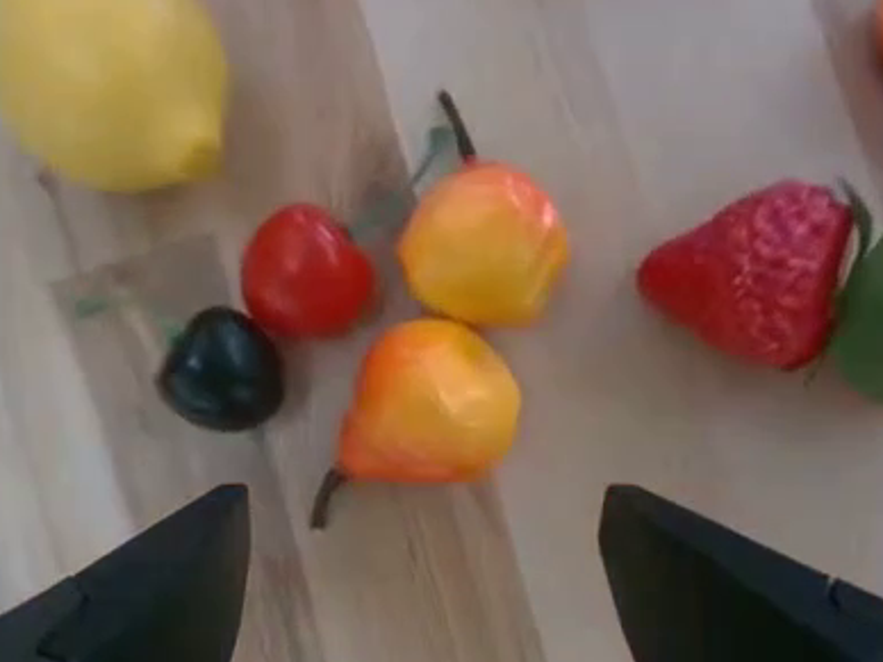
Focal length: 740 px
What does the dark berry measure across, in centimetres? 2.3 cm
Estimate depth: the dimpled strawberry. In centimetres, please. 12.4 cm
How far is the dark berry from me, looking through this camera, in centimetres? 13.9 cm
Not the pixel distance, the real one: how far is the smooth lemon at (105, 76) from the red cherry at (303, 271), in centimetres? 4.7 cm
